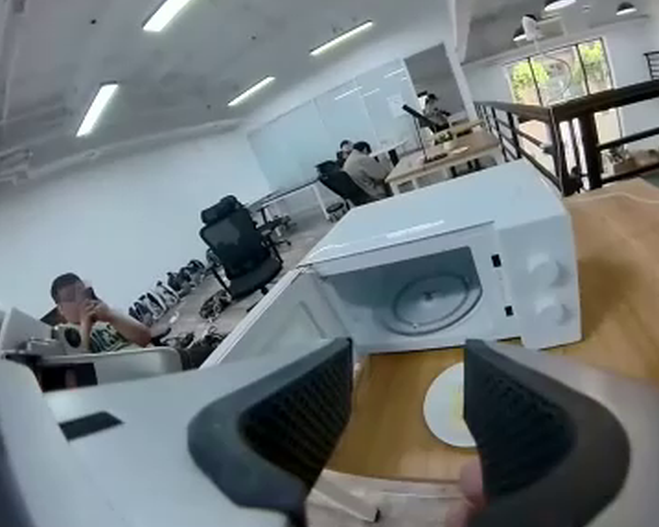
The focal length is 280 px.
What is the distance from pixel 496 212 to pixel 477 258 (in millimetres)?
74

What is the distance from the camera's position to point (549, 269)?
0.929 ft

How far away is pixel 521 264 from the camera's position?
1.004 feet

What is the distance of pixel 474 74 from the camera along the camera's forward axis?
4.193m

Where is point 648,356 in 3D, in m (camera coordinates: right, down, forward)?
(0.449, 0.172, 0.240)

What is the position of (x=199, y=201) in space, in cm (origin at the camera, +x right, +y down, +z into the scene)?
(-256.0, -111.2, 537.7)

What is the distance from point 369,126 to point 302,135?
1.482m

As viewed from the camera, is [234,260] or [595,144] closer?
[595,144]

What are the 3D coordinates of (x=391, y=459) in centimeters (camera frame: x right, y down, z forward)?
(7.6, 30.3, 39.0)

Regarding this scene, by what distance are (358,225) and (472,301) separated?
0.903 feet

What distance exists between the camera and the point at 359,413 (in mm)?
492

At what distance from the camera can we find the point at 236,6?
2.866 m

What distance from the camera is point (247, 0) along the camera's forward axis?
2.815 metres

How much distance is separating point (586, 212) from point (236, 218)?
2.927 meters

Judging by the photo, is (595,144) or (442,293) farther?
(595,144)

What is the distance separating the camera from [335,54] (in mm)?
4629

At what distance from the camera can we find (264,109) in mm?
5959

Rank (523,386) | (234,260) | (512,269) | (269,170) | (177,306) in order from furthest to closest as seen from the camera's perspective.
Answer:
(269,170), (177,306), (234,260), (512,269), (523,386)

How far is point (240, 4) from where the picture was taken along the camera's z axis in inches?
111.95

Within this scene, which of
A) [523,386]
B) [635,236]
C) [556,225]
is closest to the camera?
[523,386]

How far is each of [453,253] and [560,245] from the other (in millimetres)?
329

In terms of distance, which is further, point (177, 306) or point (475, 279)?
point (177, 306)

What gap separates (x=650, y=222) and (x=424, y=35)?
5298 mm
